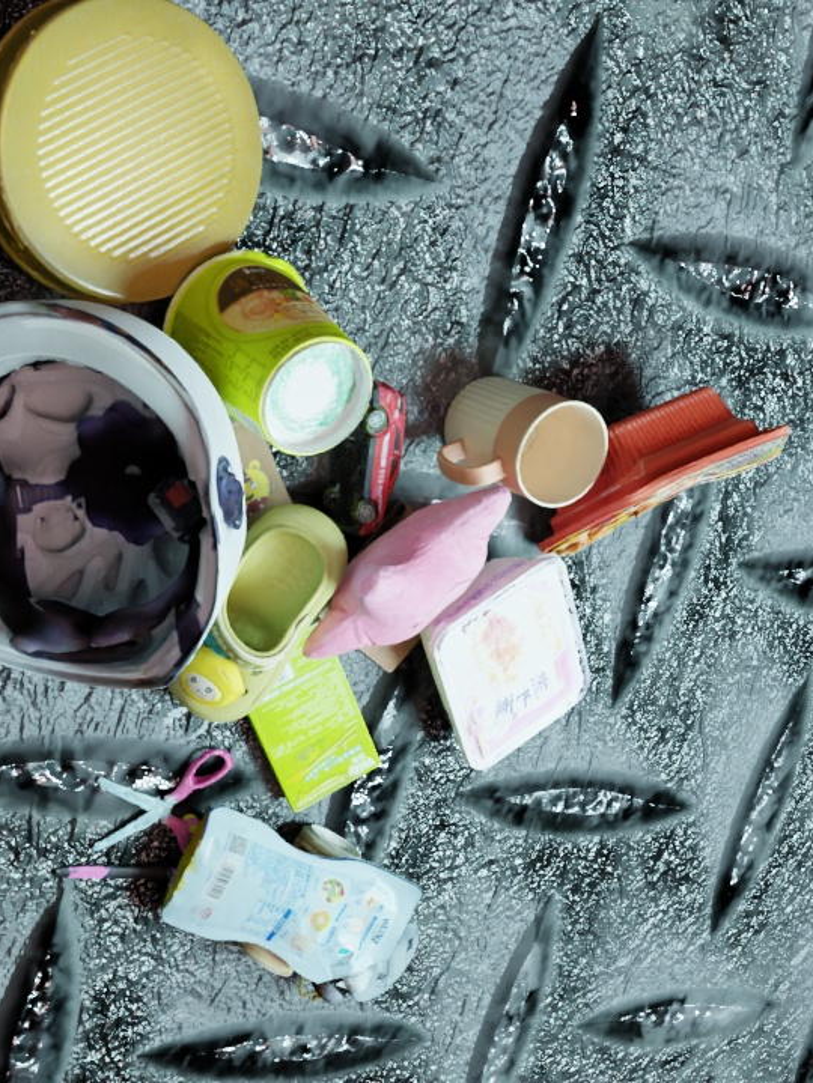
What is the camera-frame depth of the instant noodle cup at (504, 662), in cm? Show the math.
Edge pixels: (485, 565), (541, 731)
True size parallel to the image plane ≈ 14.7 cm
Size in pixels = √((541 − 485)² + (731 − 565)²) = 175 px
Focal length ≈ 1380 px
Distance = focal length × true size / size in pixels = 1380 × 14.7 / 175 = 115.9 cm
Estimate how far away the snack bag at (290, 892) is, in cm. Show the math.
Edge pixels: (179, 864), (411, 956)
True size parallel to the image plane ≈ 20.0 cm
Size in pixels = √((411 − 179)² + (956 − 864)²) = 250 px
Distance = focal length × true size / size in pixels = 1380 × 20.0 / 250 = 110.4 cm
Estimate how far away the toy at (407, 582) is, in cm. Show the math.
Edge pixels: (312, 658), (507, 488)
True size parallel to the image plane ≈ 19.6 cm
Size in pixels = √((507 − 312)² + (658 − 488)²) = 259 px
Distance = focal length × true size / size in pixels = 1380 × 19.6 / 259 = 104.4 cm
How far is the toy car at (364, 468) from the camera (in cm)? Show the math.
Edge pixels: (395, 388), (348, 532)
True size parallel to the image plane ≈ 11.5 cm
Size in pixels = √((395 − 348)² + (532 − 388)²) = 151 px
Distance = focal length × true size / size in pixels = 1380 × 11.5 / 151 = 105.1 cm
